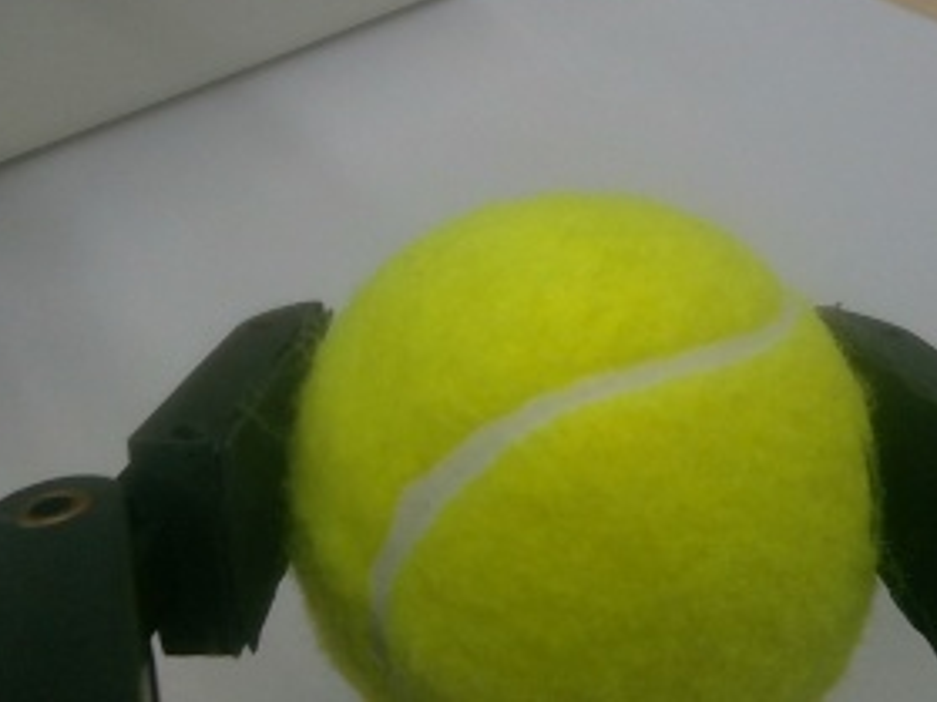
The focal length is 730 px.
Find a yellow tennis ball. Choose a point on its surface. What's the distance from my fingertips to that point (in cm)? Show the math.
Where the fingertips would meet: pixel (553, 341), depth ≈ 11.2 cm
Yellow tennis ball: pixel (582, 488), depth ≈ 6.2 cm
Ahead = object depth - fingertip depth = 6.2 - 11.2 = -5.0 cm
Right of the fingertips ≈ -0.1 cm
Down from the fingertips ≈ 1.0 cm
Total distance = √(ahead² + right² + down²) = √((-5.0)² + (-0.1)² + 1.0²) = 5.1 cm
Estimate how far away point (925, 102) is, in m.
0.304
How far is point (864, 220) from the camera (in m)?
0.258
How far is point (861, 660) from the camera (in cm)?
16.5
